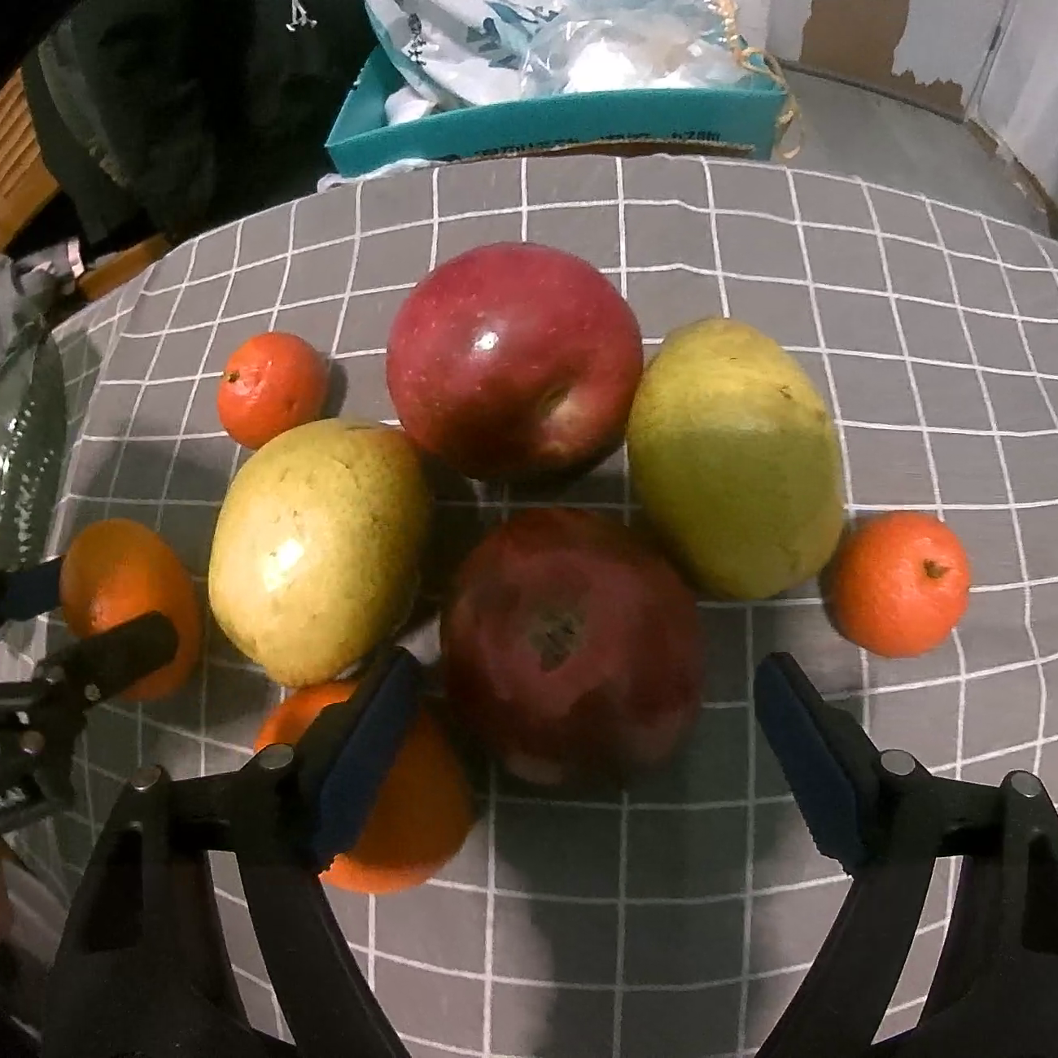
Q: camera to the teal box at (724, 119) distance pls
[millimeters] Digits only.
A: 272
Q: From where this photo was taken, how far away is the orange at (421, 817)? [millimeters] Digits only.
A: 103
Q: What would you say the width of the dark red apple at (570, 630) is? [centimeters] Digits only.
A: 5.9
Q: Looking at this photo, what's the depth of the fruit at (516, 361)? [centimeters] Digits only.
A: 11.4
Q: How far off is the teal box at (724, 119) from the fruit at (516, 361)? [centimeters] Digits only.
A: 33.2
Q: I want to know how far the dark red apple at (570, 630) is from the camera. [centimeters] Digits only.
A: 10.2
